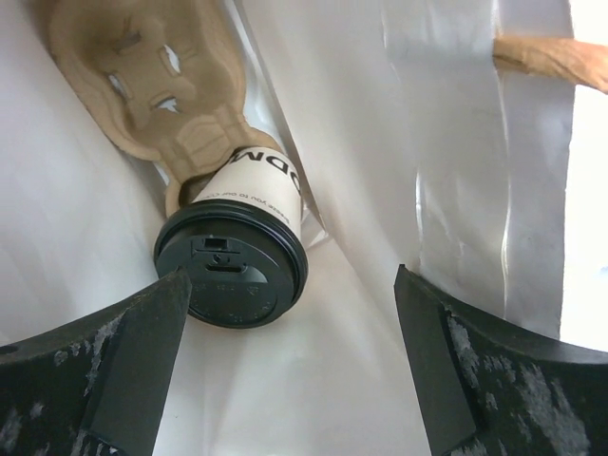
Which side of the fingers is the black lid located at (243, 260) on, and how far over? left: 27 mm
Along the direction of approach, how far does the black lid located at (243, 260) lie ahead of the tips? 34 mm
